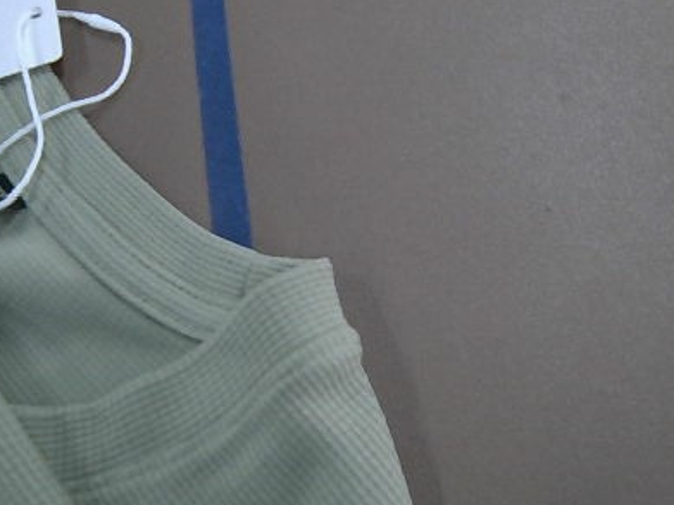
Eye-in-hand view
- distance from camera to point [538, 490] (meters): 0.167
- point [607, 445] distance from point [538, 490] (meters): 0.018
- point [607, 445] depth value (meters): 0.168
